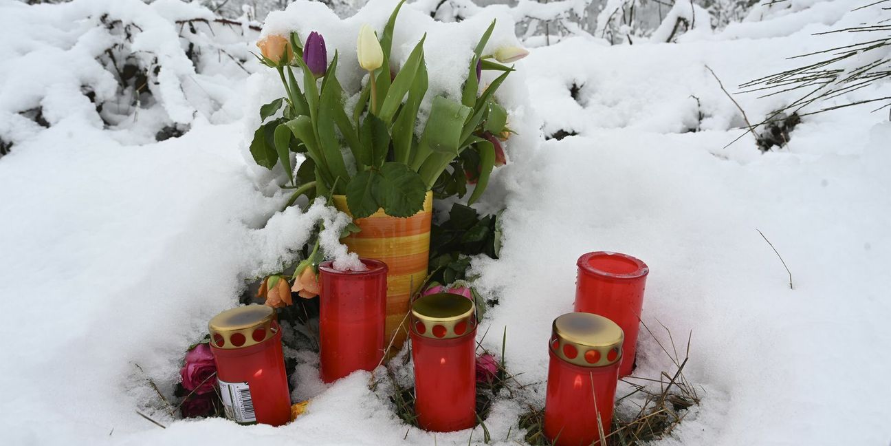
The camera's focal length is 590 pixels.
**3 inches wide hole, the red grave candle near <444, 362> pass or not
Format: JSON**
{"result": true}

**I need the width of the orange striped pot near <396, 255>. Give it in inches. Format: JSON**
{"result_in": 3.5}

**What is the depth value of the green tulip leaf near <409, 116> (inches)? Format: JSON**
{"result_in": 24.6}

